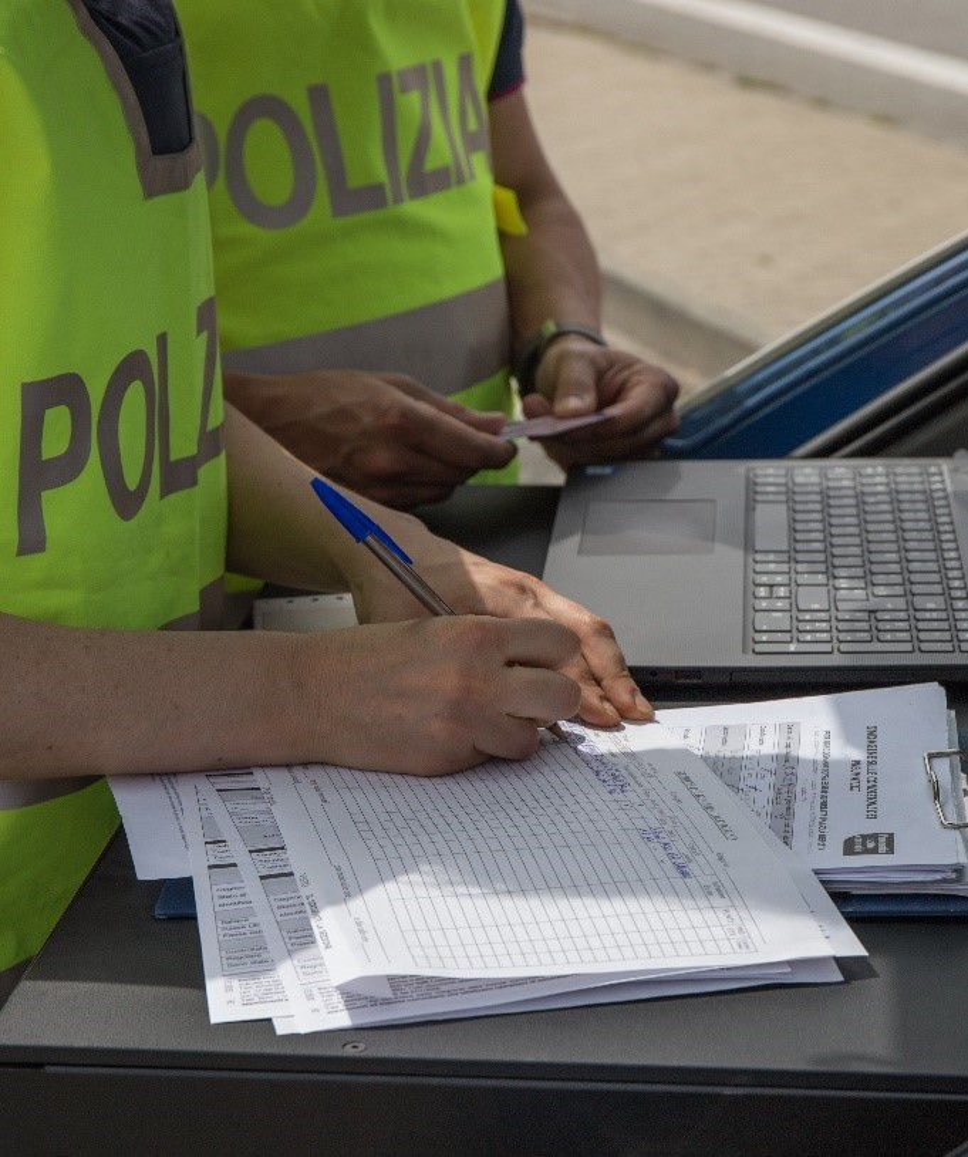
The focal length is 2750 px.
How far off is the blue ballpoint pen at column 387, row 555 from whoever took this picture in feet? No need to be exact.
4 ft
